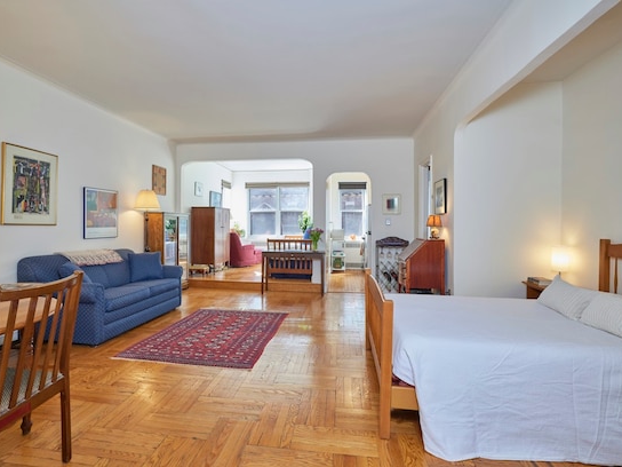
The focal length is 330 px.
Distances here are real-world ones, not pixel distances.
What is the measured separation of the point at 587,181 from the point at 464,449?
2761 millimetres

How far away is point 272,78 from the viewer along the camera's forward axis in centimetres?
348

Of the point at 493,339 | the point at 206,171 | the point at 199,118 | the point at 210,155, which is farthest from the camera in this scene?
the point at 206,171

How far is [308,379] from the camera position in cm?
254

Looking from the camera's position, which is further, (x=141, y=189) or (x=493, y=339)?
(x=141, y=189)

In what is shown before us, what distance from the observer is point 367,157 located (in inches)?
237

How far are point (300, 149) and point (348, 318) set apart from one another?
3.26m

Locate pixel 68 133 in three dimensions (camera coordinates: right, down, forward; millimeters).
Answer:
(-2895, -1191, 3746)

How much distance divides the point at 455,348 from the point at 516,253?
243cm

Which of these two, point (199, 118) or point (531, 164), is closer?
point (531, 164)

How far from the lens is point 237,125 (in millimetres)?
5077

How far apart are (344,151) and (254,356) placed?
4191 millimetres

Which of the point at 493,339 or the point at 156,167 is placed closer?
the point at 493,339

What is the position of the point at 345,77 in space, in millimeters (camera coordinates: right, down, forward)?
(354, -1635, 3497)

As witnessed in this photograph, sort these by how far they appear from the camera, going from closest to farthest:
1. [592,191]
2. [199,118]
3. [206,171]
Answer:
[592,191]
[199,118]
[206,171]

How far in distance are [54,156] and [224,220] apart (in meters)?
4.16

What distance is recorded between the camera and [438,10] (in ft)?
7.99

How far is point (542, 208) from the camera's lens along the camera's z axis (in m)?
3.67

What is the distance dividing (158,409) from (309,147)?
4.91m

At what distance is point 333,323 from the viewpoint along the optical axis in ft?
13.3

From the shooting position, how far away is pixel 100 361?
277cm

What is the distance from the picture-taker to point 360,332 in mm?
3702

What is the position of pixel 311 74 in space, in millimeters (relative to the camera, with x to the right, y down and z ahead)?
(-4, -1633, 3418)
